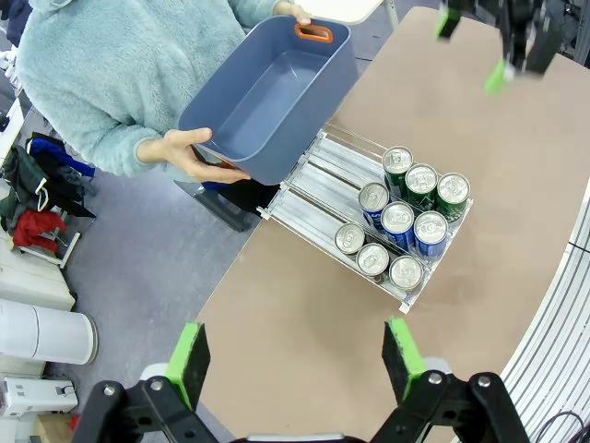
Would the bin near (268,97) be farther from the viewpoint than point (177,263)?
no

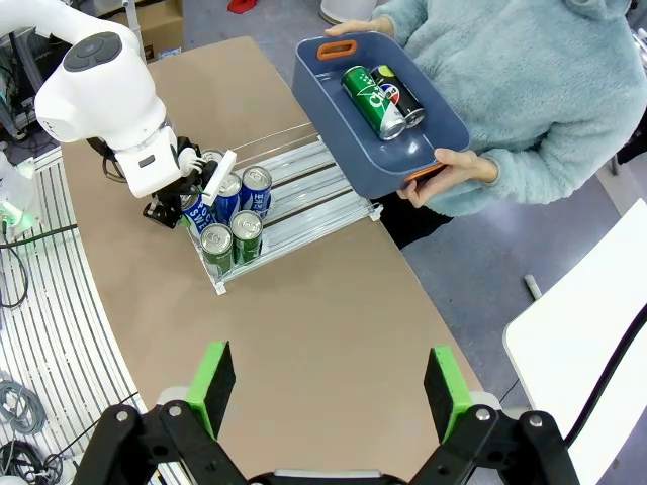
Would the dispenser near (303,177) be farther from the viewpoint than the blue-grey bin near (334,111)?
yes

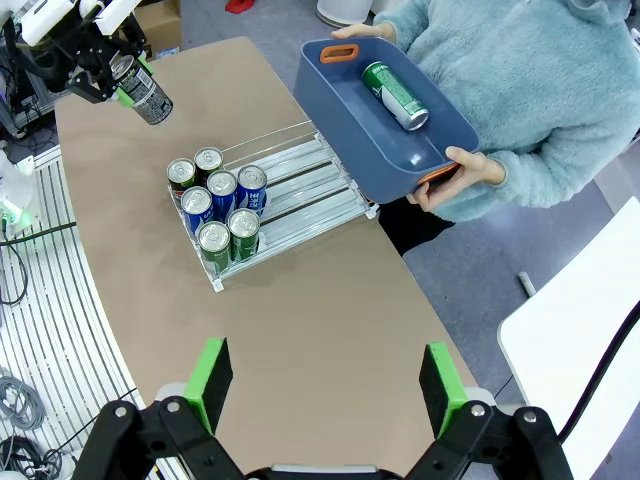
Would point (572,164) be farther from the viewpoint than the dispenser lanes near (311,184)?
no

